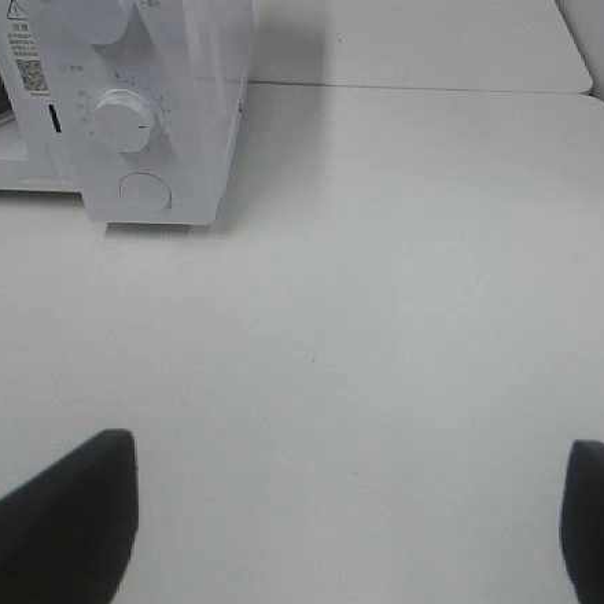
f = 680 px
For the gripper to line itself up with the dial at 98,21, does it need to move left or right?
left

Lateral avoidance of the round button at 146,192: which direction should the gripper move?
right

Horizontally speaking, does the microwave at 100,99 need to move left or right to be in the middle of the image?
right

